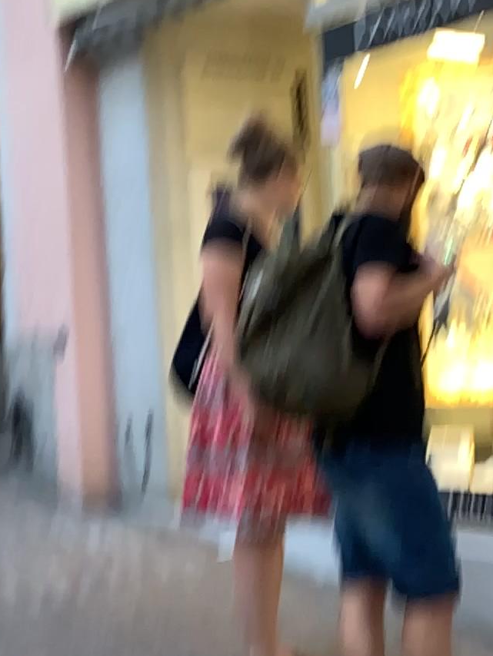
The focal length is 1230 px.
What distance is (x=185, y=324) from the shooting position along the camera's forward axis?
3750 millimetres

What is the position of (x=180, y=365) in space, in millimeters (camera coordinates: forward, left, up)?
(3785, 199, -111)

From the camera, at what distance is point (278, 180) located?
12.6 feet

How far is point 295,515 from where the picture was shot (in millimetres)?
3778

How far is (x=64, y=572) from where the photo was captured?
4.51 meters

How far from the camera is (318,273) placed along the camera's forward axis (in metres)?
3.07

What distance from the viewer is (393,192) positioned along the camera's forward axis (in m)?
3.08

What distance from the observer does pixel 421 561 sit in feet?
10.1

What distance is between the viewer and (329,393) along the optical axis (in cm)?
308

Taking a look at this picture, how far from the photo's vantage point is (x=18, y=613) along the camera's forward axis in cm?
412
